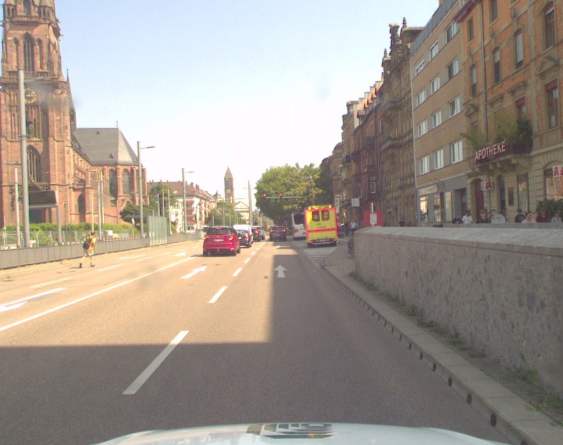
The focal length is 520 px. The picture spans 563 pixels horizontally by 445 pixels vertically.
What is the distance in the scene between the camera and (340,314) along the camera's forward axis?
9089 millimetres

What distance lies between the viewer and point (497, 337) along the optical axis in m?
5.20

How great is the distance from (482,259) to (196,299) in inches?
287

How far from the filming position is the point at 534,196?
2687 cm

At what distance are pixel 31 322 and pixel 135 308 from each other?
1963 millimetres

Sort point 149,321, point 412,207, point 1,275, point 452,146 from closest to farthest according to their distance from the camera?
point 149,321 < point 1,275 < point 452,146 < point 412,207

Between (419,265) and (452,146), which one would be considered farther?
(452,146)

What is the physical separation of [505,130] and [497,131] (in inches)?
15.0

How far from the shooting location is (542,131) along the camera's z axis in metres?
25.7

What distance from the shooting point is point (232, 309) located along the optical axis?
9.83 meters

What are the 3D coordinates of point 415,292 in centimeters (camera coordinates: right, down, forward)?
(217, 112, 847)

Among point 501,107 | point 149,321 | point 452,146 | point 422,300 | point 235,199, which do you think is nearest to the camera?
point 422,300

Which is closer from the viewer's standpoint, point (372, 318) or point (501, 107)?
point (372, 318)

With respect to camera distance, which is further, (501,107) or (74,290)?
(501,107)

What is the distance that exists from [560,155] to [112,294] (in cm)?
2110

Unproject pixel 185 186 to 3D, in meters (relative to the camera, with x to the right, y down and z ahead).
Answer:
(-11.74, -4.29, 63.39)

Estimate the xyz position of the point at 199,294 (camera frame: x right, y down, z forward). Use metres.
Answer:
(-1.96, 1.68, 12.39)

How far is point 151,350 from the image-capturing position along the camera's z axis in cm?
674

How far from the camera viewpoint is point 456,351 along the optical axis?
5700mm

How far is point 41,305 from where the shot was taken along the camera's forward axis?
10965 millimetres

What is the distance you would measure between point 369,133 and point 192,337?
65.5 meters

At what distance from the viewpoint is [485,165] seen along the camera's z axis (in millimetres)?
30287

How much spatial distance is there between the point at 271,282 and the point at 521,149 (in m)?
18.4
